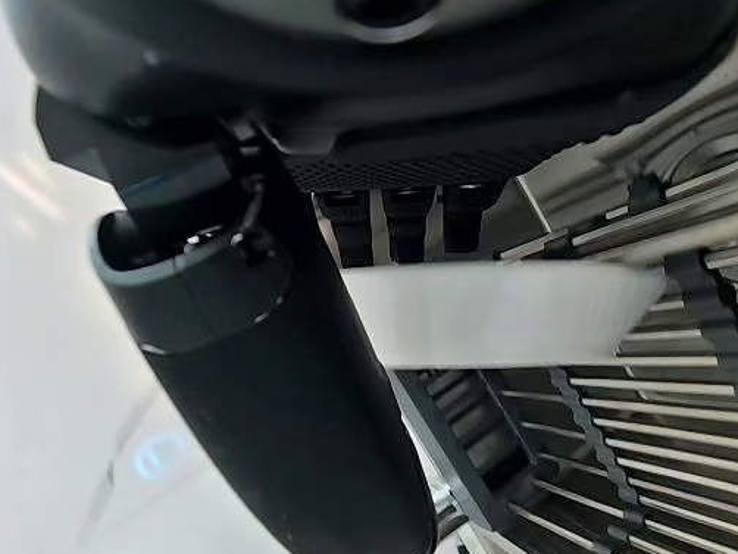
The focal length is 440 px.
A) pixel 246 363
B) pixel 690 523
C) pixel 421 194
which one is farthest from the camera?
pixel 690 523

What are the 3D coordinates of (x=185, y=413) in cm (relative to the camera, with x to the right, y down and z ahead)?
(-2.6, 2.0, 6.1)

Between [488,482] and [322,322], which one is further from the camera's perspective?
[488,482]

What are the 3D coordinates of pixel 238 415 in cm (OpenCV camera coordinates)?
(-1.8, 1.9, 6.0)

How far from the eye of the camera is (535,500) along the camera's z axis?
1.089ft

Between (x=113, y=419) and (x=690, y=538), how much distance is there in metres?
0.460

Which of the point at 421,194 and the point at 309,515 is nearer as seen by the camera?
the point at 309,515

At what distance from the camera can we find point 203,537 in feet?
1.413

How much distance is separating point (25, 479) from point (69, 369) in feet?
0.352

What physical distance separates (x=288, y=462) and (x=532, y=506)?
332 mm

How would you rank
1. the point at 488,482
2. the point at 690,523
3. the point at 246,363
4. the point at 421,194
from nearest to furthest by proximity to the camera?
the point at 246,363, the point at 421,194, the point at 690,523, the point at 488,482

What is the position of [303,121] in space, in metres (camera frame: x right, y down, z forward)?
(-0.008, -0.018, 0.053)

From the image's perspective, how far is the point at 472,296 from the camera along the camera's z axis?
12.4 cm

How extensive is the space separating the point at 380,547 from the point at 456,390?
0.298 metres

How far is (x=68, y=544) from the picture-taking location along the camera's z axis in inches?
15.50

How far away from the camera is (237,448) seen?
0.062 m

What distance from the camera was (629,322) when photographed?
129 millimetres

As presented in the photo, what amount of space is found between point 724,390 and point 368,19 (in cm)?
22.2

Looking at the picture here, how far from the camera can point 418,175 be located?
74 millimetres

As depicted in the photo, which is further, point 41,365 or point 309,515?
point 41,365

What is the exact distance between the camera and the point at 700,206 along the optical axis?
0.145 meters

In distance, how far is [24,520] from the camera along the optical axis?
38.6cm

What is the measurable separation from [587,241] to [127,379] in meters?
0.429
